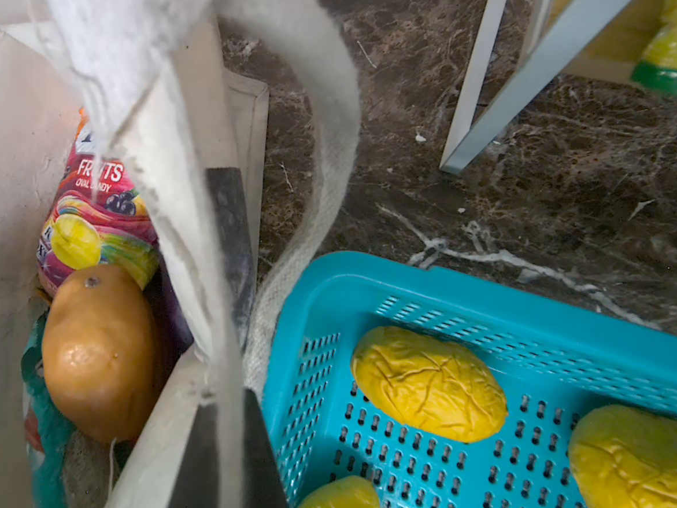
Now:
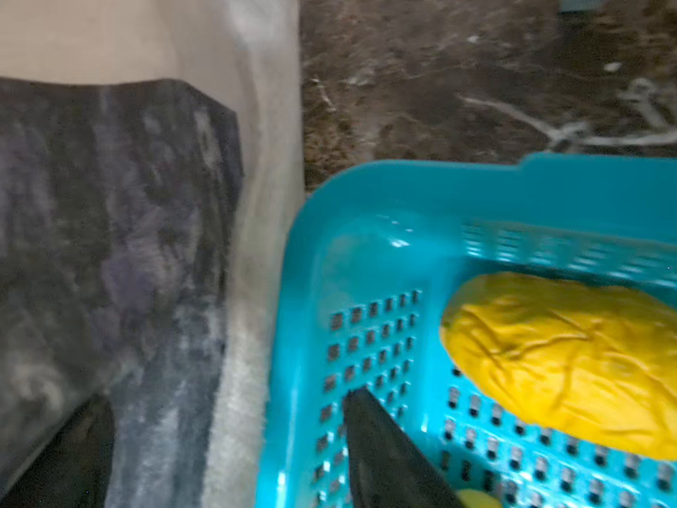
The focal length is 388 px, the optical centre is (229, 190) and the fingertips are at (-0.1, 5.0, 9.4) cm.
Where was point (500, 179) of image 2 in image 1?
[417, 275]
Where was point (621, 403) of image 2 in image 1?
[451, 408]
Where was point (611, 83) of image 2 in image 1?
[459, 219]
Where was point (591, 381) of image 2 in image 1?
[438, 395]
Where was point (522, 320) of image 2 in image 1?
[407, 357]
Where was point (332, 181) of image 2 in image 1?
[324, 256]
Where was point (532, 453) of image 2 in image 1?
[393, 449]
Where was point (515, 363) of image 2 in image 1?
[400, 383]
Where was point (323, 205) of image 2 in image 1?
[315, 270]
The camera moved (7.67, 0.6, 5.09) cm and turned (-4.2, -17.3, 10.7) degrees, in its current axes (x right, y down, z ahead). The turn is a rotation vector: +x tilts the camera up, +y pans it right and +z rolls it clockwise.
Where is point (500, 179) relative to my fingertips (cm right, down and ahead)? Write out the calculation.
In image 1: (417, 275)
Lens distortion: small
Without the rotation = (417, 275) rotated by (4.2, 17.3, -10.7) degrees = (603, 205)
Parallax in x = 603 - 500 = 103 px
Pixels from centre = 603 - 229 = 374 px
Depth = (focal length * move right - pixels from centre * move ahead) / parallax = (388 * 7.67 - 374 * 5.09) / 103 = (2975.96 - 1903.66) / 103 = 1072.3 / 103 = 10.4 cm
Right of the camera = (x - centre x) * depth / focal length = (500 - 229) * 10.4 / 388 = 7.3 cm
Down from the camera = (y - centre y) * depth / focal length = (179 - 190) * 10.4 / 388 = -0.3 cm
From the fingertips = (right, down, depth) - fingertips = (7.3, -0.3, 10.4) - (-0.1, 5.0, 9.4) = (7.4, -5.3, 1.0) cm
Between the fingers? no
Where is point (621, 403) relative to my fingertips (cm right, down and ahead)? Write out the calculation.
In image 1: (451, 408)
Lens distortion: small
Without the rotation = (451, 408) rotated by (4.2, 17.3, -10.7) degrees = (680, 360)
Parallax in x = 680 - 621 = 59 px
Pixels from centre = 680 - 229 = 451 px
Depth = (focal length * move right - pixels from centre * move ahead) / parallax = (388 * 7.67 - 451 * 5.09) / 59 = (2975.96 - 2295.59) / 59 = 680.37 / 59 = 11.5 cm
Right of the camera ~ 11.7 cm
Down from the camera ~ 5.9 cm
From the fingertips = (right, down, depth) - fingertips = (11.7, 5.9, 11.5) - (-0.1, 5.0, 9.4) = (11.8, 0.9, 2.1) cm
Between the fingers? no
